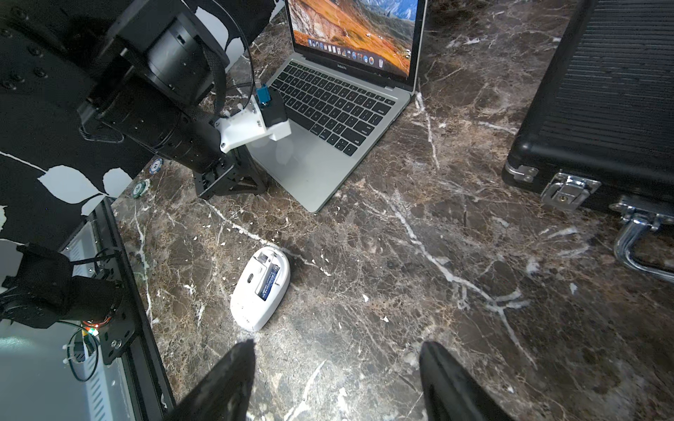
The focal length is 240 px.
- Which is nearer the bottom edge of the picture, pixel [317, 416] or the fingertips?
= pixel [317, 416]
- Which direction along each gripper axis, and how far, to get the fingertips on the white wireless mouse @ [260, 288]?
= left 9.1 cm / down 11.4 cm / forward 15.7 cm
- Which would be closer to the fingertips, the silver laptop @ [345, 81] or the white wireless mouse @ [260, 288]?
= white wireless mouse
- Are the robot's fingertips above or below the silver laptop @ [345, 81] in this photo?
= below
